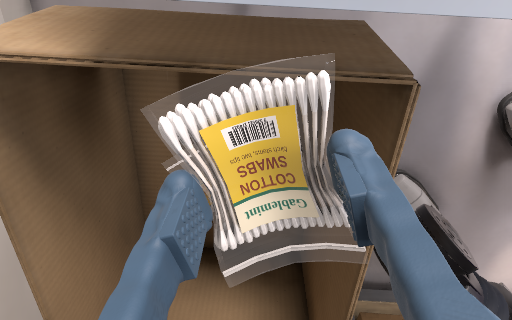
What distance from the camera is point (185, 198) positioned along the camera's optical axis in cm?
12.1

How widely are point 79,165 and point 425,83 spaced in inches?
27.67

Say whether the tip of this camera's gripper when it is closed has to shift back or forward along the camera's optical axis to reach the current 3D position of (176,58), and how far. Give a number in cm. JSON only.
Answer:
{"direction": "forward", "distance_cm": 4.8}

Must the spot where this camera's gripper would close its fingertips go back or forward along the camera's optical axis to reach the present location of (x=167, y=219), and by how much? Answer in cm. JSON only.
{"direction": "back", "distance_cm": 2.4}

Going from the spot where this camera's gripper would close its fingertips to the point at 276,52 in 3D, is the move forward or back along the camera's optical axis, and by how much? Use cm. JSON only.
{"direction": "forward", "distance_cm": 6.4}

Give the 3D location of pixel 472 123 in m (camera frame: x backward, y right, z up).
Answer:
(-0.749, 0.515, 0.087)

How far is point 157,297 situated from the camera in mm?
94

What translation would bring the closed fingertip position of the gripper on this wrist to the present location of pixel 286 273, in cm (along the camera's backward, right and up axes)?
(-38.4, 4.6, -17.8)

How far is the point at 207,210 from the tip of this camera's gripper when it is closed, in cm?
2.8

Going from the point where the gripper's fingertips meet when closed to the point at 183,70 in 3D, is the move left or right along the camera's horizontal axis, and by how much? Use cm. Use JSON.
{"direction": "left", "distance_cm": 4.6}

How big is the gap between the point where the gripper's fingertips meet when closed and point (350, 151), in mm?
39

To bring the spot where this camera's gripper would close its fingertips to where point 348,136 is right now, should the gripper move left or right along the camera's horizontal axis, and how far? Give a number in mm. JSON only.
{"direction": "right", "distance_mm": 30}

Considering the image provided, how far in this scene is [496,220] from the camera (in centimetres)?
88.0

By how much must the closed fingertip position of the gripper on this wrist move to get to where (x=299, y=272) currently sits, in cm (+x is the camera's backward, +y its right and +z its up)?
(-38.7, 6.8, -17.7)

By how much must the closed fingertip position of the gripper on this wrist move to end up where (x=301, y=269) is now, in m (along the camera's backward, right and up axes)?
(-0.393, 0.072, -0.174)

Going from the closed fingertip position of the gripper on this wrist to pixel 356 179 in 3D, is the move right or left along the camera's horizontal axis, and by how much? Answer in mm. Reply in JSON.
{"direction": "right", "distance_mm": 28}

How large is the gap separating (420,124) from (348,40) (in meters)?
0.620

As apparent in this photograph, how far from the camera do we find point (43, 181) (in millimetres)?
275

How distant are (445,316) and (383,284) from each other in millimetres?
1087

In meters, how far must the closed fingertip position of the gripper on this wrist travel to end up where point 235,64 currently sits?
0.081
